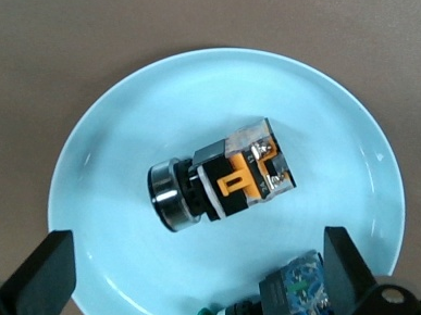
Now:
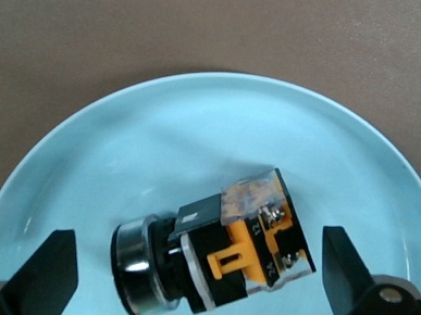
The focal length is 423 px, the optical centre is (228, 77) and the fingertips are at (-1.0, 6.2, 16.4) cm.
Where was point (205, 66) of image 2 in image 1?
[204, 45]
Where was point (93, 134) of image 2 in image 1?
[123, 104]
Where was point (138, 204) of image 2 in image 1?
[164, 152]
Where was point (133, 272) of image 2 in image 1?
[166, 199]
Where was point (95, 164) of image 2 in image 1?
[128, 126]
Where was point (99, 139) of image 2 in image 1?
[129, 107]
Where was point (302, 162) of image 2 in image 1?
[287, 113]
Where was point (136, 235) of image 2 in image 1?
[165, 172]
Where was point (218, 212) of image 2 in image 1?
[223, 150]
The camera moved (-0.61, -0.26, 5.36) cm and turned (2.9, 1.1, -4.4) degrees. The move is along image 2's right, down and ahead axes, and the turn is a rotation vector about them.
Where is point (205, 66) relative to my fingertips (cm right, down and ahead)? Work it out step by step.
Same point in image 1: (204, 45)
Lens distortion: small
Without the rotation = (204, 45) rotated by (-2.9, -1.1, 4.4) degrees = (198, 64)
Shift in x = 198 - 205 = -7 px, too small to triangulate
Depth ≈ 17.1 cm
Right of the camera = (x - centre x) · depth / focal length = (205 - 228) · 17.1 / 423 = -0.9 cm
Down from the camera = (y - centre y) · depth / focal length = (66 - 77) · 17.1 / 423 = -0.4 cm
From the fingertips = (right, down, depth) - fingertips = (-0.9, -0.4, 17.1) - (-1.0, 6.2, 16.4) = (0.1, -6.6, 0.7) cm
Would closing now pinch that exact spot? no
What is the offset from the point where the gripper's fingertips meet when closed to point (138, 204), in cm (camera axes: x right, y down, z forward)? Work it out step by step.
Same point in image 1: (164, 152)
Lens distortion: small
Without the rotation = (164, 152) rotated by (-2.9, -1.1, 4.4) degrees = (149, 169)
Shift in y = 169 - 204 = -35 px
Pixels from centre = 169 - 77 = 92 px
Depth = (focal length · move down - pixels from centre · move ahead) / shift = (423 · (-0.26) - 92 · 5.36) / (-35) = (-109.98 - 493.12) / (-35) = -603.1 / (-35) = 17.2 cm
Right of the camera = (x - centre x) · depth / focal length = (138 - 228) · 17.2 / 423 = -3.7 cm
Down from the camera = (y - centre y) · depth / focal length = (204 - 77) · 17.2 / 423 = 5.2 cm
From the fingertips = (right, down, depth) - fingertips = (-3.7, 5.2, 17.2) - (-1.0, 6.2, 16.4) = (-2.7, -1.0, 0.8) cm
Would closing now pinch that exact spot? maybe
